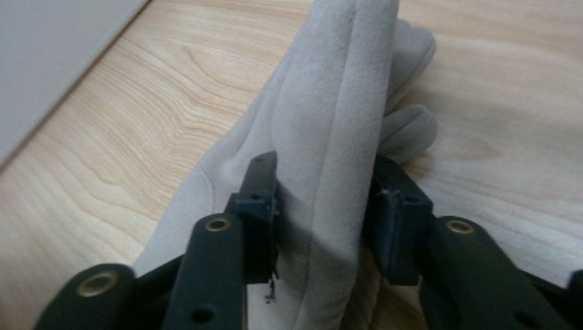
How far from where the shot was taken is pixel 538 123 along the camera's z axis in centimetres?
10.8

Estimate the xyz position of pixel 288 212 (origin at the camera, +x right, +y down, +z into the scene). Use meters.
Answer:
(-0.001, 0.013, 0.084)

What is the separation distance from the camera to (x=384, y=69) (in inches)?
2.92

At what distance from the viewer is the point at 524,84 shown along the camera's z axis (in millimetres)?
115

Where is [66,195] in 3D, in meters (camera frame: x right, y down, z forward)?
(-0.135, 0.019, 0.178)

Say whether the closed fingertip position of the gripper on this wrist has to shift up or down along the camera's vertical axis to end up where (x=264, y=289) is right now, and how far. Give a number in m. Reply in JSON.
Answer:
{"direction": "down", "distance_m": 0.032}

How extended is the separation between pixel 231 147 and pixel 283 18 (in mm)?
94

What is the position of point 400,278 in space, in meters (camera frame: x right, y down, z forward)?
(0.028, 0.029, 0.075)

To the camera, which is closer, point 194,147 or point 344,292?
point 344,292

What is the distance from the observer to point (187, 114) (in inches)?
6.80

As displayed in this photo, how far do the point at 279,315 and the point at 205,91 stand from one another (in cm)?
13.3

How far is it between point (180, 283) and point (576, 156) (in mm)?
126

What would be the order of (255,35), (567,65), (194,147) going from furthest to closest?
(255,35) > (194,147) > (567,65)

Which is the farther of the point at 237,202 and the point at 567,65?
the point at 567,65

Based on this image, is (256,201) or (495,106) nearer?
(256,201)

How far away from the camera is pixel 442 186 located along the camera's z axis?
0.359 ft

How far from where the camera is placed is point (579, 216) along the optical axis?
0.092 metres

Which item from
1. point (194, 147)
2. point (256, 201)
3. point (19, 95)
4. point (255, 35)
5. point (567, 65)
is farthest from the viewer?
point (19, 95)

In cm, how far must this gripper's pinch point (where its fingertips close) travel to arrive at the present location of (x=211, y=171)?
5.3

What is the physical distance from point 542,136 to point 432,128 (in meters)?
0.041

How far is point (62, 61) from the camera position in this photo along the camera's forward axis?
0.215m

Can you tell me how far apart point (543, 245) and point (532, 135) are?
0.129ft

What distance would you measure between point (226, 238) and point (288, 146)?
0.032 metres

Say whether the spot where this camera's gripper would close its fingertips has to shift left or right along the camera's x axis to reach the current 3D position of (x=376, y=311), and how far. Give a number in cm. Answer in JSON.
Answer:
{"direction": "right", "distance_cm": 1.8}

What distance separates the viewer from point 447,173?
111 millimetres

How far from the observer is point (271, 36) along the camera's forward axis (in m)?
0.178

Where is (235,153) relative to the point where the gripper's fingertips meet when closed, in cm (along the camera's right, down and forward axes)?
(-3.4, -1.2, 2.6)
